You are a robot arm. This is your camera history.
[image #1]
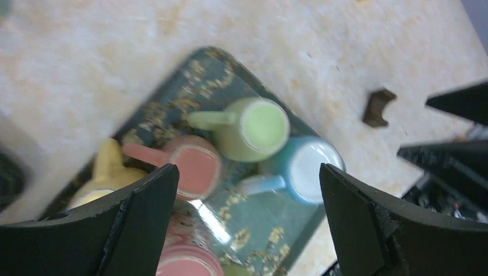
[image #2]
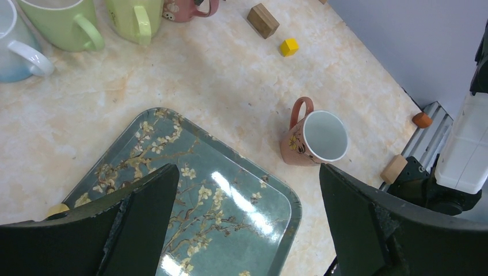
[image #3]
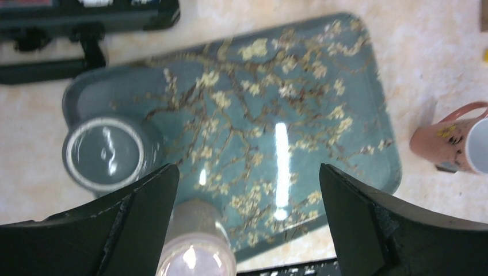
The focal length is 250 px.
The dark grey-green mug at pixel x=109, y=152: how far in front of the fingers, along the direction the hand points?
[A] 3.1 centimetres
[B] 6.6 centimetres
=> [B] 6.6 centimetres
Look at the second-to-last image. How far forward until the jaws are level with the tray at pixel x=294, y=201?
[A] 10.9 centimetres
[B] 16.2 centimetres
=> [A] 10.9 centimetres
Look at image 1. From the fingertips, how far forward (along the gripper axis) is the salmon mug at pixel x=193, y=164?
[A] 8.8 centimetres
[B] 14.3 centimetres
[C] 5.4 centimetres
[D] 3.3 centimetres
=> [C] 5.4 centimetres
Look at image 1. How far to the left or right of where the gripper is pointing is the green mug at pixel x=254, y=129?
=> right by 0.6 centimetres
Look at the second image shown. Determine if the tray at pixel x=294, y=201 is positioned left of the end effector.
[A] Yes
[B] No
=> [B] No
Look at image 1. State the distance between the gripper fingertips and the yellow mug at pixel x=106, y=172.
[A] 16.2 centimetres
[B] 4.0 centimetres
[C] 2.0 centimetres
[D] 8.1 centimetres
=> [A] 16.2 centimetres
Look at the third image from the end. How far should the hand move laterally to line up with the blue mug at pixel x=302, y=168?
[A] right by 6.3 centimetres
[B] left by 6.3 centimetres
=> [A] right by 6.3 centimetres
